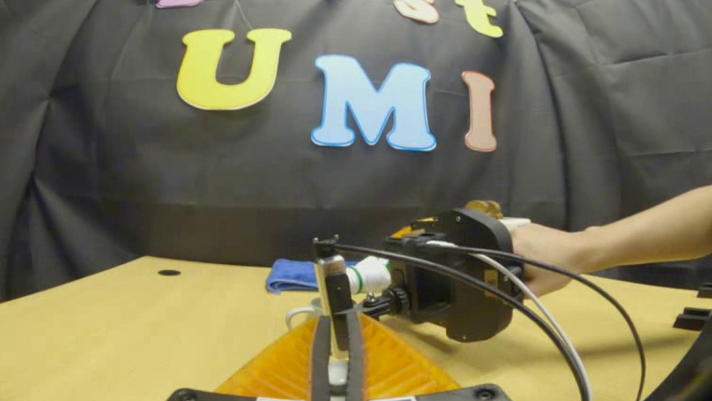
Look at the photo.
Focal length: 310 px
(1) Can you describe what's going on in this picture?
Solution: A gripper with orange fingers is in the foreground over a light wooden table, and a person's arm reaches in from the right holding a black device with cables nearby. A blue cloth lies on the table. Behind it all hangs a dark cloth backdrop decorated with large colourful letters.
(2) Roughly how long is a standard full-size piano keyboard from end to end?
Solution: A standard 88-key piano keyboard is a little over 1.2 metres long.
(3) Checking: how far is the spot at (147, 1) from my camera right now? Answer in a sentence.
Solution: It's 674 millimeters away.
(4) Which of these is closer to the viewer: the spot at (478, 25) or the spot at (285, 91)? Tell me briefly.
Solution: Should be the spot at (285, 91).
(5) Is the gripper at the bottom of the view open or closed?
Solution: Closed or nearly closed
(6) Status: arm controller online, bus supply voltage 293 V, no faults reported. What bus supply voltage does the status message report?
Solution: The bus supply voltage is reported as 293 V.
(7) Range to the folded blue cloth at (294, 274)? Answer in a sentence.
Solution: It's about 624 millimeters away.
